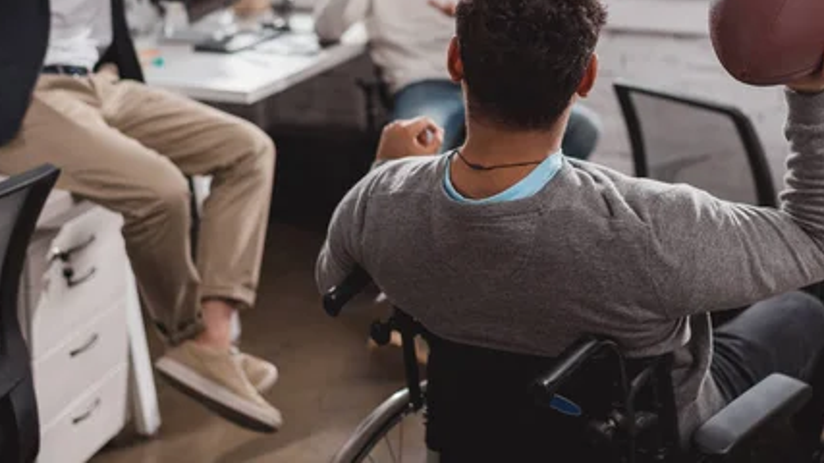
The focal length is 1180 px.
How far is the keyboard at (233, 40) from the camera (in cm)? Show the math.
Opposite edges: (195, 50), (281, 32)
Physical span ~ 25.0 cm
Apparent span = sqrt((281 - 195)**2 + (50 - 32)**2) = 88 px
Distance from the camera = focal length * physical span / apparent span = 1180 * 25.0 / 88 = 335.2 cm
